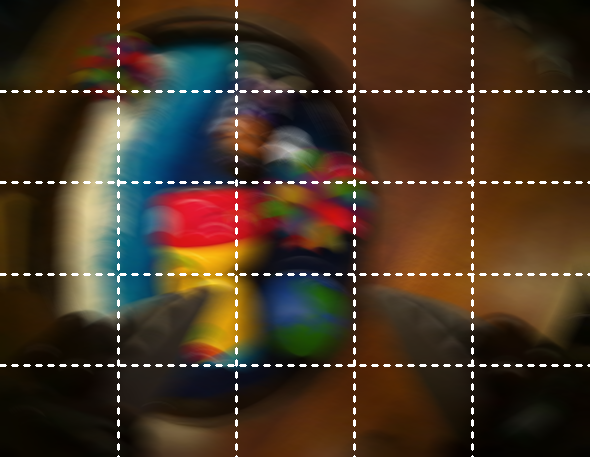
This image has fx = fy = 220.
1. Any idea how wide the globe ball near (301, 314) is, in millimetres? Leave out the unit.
58
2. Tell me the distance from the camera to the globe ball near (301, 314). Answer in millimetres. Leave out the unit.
143
